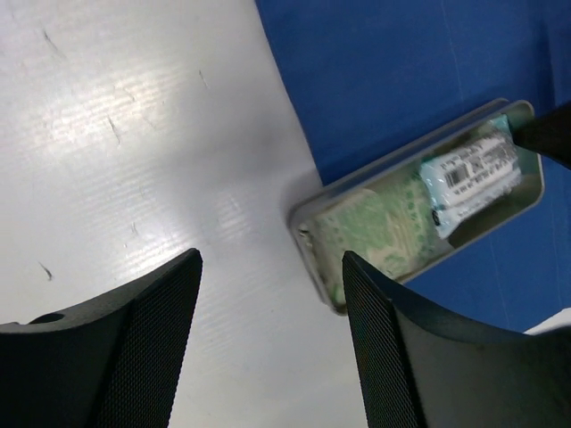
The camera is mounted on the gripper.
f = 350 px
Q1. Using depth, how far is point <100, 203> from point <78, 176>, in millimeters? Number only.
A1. 21

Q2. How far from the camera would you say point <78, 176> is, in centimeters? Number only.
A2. 22.0

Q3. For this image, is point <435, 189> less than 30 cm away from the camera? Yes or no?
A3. yes

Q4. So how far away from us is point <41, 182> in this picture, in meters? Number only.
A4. 0.216

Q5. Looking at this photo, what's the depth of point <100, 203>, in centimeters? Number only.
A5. 22.8

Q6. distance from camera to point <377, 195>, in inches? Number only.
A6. 9.5

